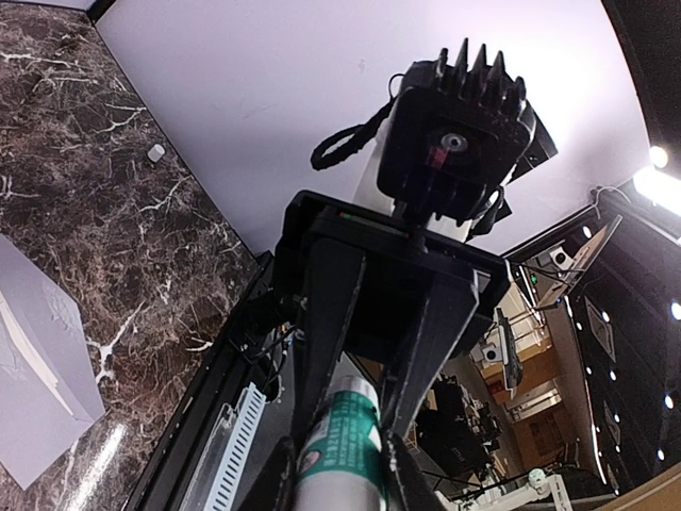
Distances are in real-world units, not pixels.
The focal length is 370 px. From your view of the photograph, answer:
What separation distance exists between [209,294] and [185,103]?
424 millimetres

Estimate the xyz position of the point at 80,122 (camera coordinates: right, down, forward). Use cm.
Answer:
(-38.9, -20.7, 44.7)

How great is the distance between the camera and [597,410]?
4494mm

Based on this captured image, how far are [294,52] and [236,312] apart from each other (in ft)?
1.65

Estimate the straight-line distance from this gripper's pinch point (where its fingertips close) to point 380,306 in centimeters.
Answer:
6.7

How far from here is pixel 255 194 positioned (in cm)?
75.7

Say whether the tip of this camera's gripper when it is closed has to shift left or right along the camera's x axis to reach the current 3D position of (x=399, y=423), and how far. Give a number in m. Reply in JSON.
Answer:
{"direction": "right", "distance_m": 0.019}

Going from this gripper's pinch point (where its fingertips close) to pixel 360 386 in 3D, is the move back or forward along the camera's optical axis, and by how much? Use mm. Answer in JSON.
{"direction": "forward", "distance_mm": 25}

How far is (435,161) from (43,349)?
37.9 cm

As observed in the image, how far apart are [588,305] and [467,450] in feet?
10.15

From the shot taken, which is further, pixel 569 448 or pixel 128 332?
pixel 569 448

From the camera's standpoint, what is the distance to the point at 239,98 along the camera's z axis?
68.1 cm

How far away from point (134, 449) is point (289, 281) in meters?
0.30

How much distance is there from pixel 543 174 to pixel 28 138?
908 mm

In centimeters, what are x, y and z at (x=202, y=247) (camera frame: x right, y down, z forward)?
(-22.3, -1.6, 60.8)

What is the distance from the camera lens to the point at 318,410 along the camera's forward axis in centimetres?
10.7

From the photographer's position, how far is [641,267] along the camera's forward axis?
290.8 cm

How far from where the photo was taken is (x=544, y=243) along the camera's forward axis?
28.44 inches

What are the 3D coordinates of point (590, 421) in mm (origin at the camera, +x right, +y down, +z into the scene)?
(4255, 2694, 4539)

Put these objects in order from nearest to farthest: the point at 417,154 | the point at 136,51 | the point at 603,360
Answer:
the point at 417,154 < the point at 136,51 < the point at 603,360

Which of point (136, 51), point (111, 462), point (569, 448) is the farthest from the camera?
point (569, 448)

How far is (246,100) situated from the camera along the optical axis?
68.2 cm

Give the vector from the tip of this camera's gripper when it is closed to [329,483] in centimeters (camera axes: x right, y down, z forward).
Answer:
(-0.3, -0.6, -2.5)

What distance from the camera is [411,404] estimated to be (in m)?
0.11

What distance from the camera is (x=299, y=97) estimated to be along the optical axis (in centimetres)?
67.2

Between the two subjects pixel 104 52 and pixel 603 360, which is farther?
pixel 603 360

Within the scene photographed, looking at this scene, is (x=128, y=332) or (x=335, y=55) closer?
(x=128, y=332)
